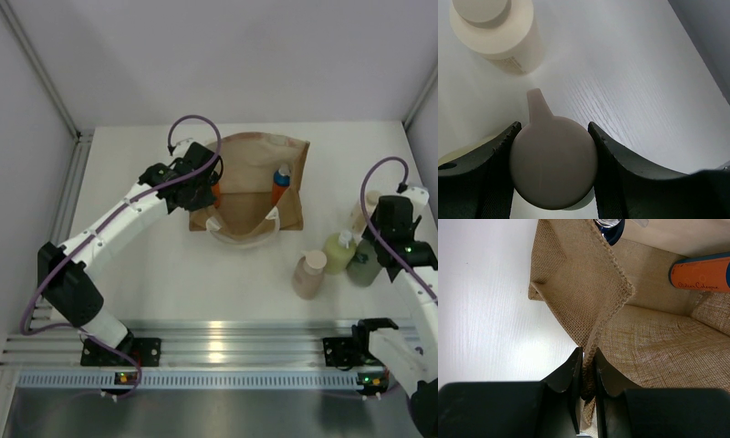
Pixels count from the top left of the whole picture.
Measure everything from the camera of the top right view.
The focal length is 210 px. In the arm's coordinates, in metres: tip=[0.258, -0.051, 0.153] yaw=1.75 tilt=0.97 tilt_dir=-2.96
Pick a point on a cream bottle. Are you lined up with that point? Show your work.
Cream bottle: pixel (496, 26)
Going straight down, the gripper lands at: (554, 125)
Error right in the picture ~ -0.044 m
Error up in the picture ~ 0.072 m
Picture right, in the arm's axes = (cos(yaw), sin(yaw)) = (cos(1.75), sin(1.75)) = (-0.178, 0.984)
Picture up, in the arm's axes = (-sin(yaw), cos(yaw)) = (-0.984, -0.178)
Move = error right * picture right + error up * picture up = -0.044 * (-0.178, 0.984) + 0.072 * (-0.984, -0.178) = (-0.063, -0.056) m
Goal = tip + move = (0.258, -0.051) + (-0.063, -0.056) = (0.195, -0.107) m
Distance to move = sqrt((-0.063)**2 + (-0.056)**2) = 0.084 m
Lined up (within 0.02 m)? 0.084 >= 0.02, so no
